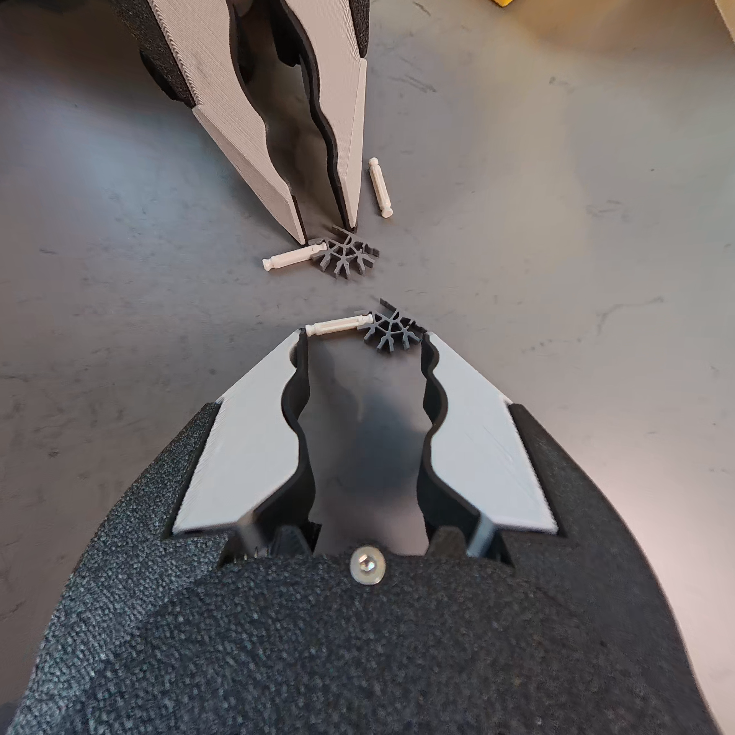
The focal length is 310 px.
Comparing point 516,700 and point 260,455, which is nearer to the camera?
point 516,700

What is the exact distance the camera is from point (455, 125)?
180 mm

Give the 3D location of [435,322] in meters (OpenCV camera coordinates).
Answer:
(0.035, -0.023, 0.159)

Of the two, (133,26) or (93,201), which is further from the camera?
(93,201)

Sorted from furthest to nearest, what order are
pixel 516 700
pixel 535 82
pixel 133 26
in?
pixel 535 82 > pixel 133 26 > pixel 516 700

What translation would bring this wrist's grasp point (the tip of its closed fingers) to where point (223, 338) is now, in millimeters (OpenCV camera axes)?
(-71, 0, 0)

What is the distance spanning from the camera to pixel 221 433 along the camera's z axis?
0.08 metres

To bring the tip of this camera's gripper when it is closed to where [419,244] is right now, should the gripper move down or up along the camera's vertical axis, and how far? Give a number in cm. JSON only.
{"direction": "up", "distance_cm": 5.2}

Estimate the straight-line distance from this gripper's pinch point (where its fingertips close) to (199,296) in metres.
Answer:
0.09

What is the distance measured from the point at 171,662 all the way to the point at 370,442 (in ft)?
0.36

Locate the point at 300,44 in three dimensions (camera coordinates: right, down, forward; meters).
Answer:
(-0.026, -0.126, 0.121)

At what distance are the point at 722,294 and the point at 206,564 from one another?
25.9cm

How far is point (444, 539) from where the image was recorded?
0.06 m

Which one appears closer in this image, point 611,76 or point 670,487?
point 670,487

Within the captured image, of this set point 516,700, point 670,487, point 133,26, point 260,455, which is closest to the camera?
point 516,700

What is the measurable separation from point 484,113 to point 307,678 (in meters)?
0.25

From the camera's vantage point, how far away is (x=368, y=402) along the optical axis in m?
0.15

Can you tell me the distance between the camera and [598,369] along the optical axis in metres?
0.16

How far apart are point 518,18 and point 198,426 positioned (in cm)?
29.9

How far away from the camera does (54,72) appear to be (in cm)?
17.5

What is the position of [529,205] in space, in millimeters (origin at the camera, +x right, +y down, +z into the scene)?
(91, -91, 173)

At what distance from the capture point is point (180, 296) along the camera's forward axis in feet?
0.51

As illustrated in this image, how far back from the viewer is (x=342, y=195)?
148mm

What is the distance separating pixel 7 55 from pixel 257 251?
188 millimetres

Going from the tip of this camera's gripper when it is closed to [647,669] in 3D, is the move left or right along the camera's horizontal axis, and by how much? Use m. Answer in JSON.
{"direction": "right", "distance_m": 0.040}

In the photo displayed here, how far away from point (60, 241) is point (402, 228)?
6.94 inches

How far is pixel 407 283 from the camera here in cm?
16.2
